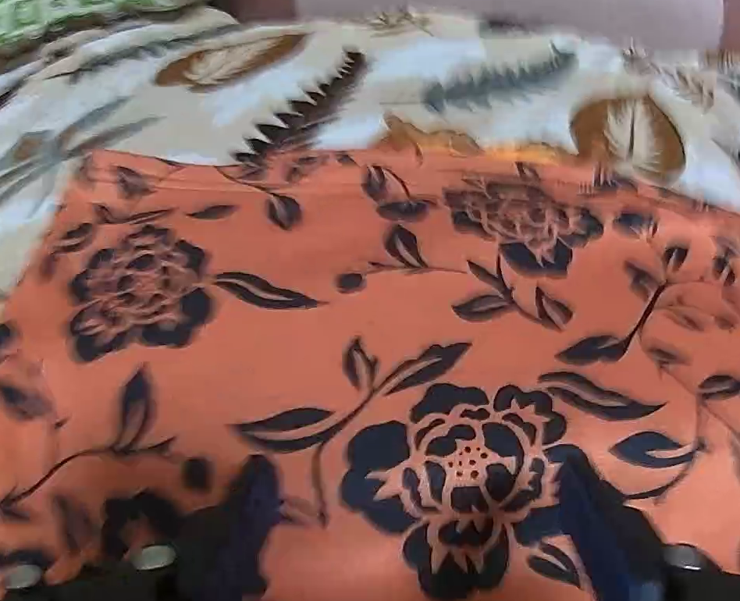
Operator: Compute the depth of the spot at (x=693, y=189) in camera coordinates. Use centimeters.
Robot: 30.0
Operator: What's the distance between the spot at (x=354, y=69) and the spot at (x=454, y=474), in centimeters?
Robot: 36.1
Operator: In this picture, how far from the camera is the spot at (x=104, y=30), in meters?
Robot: 0.420
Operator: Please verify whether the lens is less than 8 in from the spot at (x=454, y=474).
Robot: yes
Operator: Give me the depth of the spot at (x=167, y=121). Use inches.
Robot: 13.1
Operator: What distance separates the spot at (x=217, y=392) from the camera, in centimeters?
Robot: 15.6
